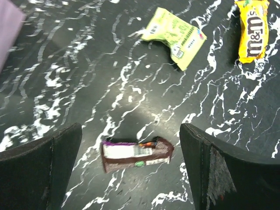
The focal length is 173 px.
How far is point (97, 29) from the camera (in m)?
0.312
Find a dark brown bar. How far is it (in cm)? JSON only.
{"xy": [136, 154], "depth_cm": 27.9}
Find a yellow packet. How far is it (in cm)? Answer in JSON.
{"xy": [253, 28], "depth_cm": 29.5}
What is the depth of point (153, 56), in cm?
31.7
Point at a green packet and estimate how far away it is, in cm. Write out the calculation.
Position in the image: (173, 35)
Opposite edges: (149, 22), (196, 53)
Span in the image = √((196 − 149)² + (53 − 22)²) = 56 px
Physical span ≈ 10.1 cm
Distance from the camera = focal length × physical span / span in the image = 173 × 10.1 / 56 = 31.2 cm
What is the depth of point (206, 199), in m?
0.096
